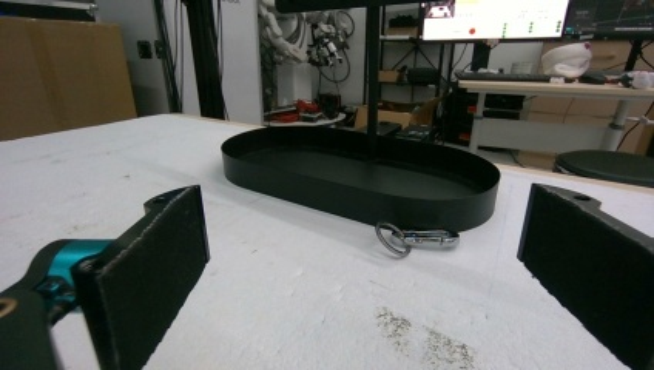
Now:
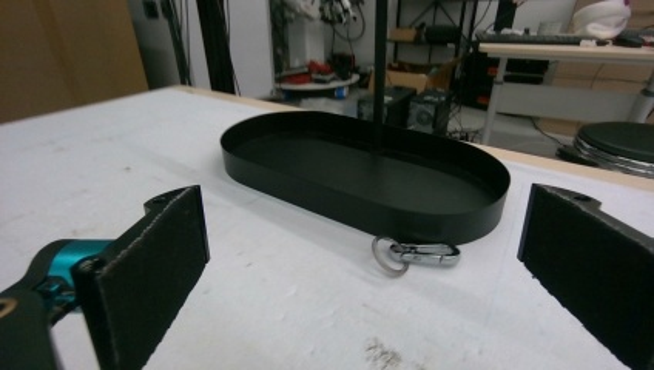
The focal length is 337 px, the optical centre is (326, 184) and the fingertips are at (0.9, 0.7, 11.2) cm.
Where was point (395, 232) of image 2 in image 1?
[396, 220]
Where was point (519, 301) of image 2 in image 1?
[518, 275]
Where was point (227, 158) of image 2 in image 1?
[227, 163]
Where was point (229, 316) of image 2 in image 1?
[237, 293]
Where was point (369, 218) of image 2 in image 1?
[370, 209]
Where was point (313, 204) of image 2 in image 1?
[315, 201]
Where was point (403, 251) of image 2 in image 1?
[405, 236]
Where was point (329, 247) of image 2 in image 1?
[332, 236]
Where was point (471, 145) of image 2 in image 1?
[461, 149]
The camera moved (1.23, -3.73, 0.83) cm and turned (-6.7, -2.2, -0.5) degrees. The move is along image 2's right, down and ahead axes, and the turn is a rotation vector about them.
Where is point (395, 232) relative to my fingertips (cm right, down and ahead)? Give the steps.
In image 1: (396, 220)
Lens distortion: small
With the camera's turn undone = (396, 220) rotated by (6.7, 2.2, 0.5) degrees = (409, 181)
Parallax in y = 181 - 232 = -51 px
Pixels from centre = 181 - 184 = -3 px
Depth = (focal length * move down - pixels from centre * move ahead) / parallax = (337 * (-3.73) - (-3) * 0.83) / (-51) = (-1257.01 - (-2.49)) / (-51) = -1254.52 / (-51) = 24.6 cm
Right of the camera = (x - centre x) * depth / focal length = (395 - 326) * 24.6 / 337 = 5.0 cm
Down from the camera = (y - centre y) * depth / focal length = (232 - 184) * 24.6 / 337 = 3.5 cm
From the fingertips = (right, down, depth) - fingertips = (5.0, 3.5, 24.6) - (0.9, 0.7, 11.2) = (4.1, 2.8, 13.4) cm
Between the fingers? no
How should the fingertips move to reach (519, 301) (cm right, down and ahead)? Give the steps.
In image 1: (518, 275)
Lens distortion: small
With the camera's turn undone = (518, 275) rotated by (6.7, 2.2, 0.5) degrees = (530, 237)
Parallax in y = 237 - 301 = -64 px
Pixels from centre = 237 - 184 = 53 px
Depth = (focal length * move down - pixels from centre * move ahead) / parallax = (337 * (-3.73) - 53 * 0.83) / (-64) = (-1257.01 - 43.99) / (-64) = -1301 / (-64) = 20.3 cm
Right of the camera = (x - centre x) * depth / focal length = (519 - 326) * 20.3 / 337 = 11.6 cm
Down from the camera = (y - centre y) * depth / focal length = (301 - 184) * 20.3 / 337 = 7.0 cm
From the fingertips = (right, down, depth) - fingertips = (11.6, 7.0, 20.3) - (0.9, 0.7, 11.2) = (10.7, 6.3, 9.1) cm
Between the fingers? no
